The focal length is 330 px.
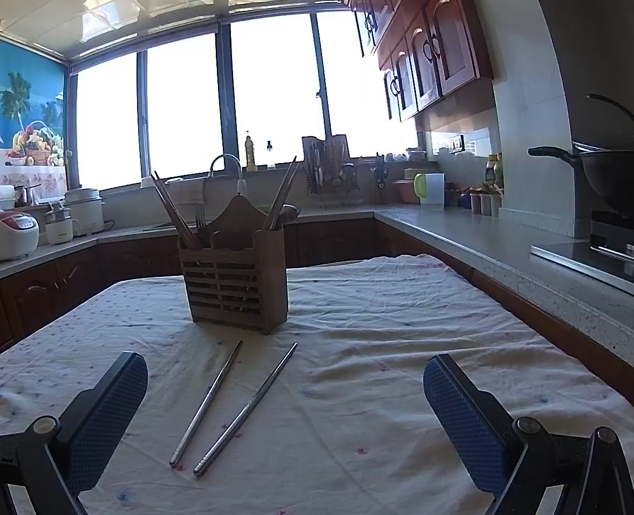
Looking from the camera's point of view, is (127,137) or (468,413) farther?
(127,137)

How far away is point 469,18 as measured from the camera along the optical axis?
2.588ft

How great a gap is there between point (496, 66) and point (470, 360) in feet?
3.080

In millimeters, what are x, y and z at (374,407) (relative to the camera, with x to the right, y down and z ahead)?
(52, 129, 264)

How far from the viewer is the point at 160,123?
2071 millimetres

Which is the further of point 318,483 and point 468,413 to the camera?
point 318,483

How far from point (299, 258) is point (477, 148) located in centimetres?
102.3

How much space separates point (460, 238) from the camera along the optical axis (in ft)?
2.300

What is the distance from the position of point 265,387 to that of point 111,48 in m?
2.801

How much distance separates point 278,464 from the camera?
0.203 metres

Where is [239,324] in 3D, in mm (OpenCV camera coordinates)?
(-108, 95, 456)

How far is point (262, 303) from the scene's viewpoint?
0.425 m

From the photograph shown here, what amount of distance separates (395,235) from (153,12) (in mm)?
2191

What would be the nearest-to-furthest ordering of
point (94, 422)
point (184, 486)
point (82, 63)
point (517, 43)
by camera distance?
point (94, 422)
point (184, 486)
point (517, 43)
point (82, 63)

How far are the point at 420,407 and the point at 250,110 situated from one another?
220.6 cm

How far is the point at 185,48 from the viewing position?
1.960 m

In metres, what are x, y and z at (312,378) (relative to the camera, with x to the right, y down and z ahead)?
(-0.003, 0.121, 0.320)

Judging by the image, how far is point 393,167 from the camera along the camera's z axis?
75.51 inches

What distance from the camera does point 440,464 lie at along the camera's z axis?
0.610 ft

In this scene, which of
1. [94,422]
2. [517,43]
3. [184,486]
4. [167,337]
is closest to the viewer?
[94,422]

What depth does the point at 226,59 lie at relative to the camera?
1.981 meters

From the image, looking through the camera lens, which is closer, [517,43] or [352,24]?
[517,43]

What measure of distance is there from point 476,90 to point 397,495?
1.229m
